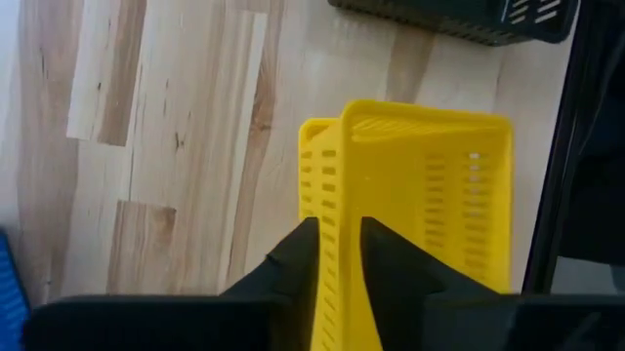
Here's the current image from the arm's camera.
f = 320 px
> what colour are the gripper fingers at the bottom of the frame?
They're black.
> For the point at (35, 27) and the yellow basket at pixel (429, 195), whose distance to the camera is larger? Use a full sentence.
In terms of distance to the camera, between the point at (35, 27) and the yellow basket at pixel (429, 195) the larger belongs to the point at (35, 27).
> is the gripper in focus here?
No, the gripper fingers look blurry.
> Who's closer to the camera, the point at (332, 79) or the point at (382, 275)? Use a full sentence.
Of the point at (332, 79) and the point at (382, 275), nearest the camera position is the point at (382, 275).
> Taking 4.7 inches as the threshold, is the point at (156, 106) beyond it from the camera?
yes
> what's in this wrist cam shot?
A yellow plastic basket with slotted sides sits on a wood-grain surface in front of dark gripper fingers, with parts of a black slotted container and something blue at the edges.
